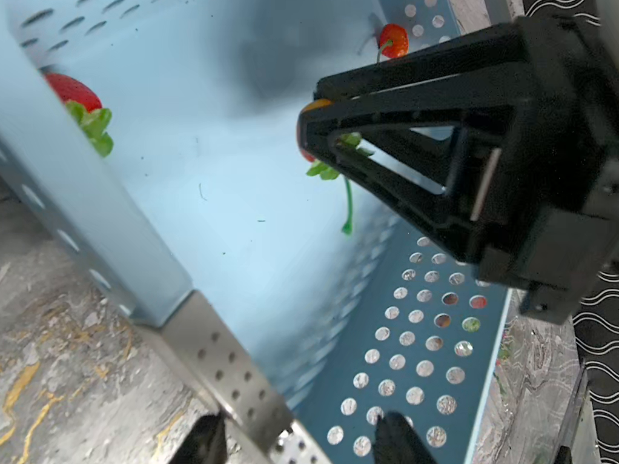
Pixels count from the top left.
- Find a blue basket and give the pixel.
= (x=60, y=180)
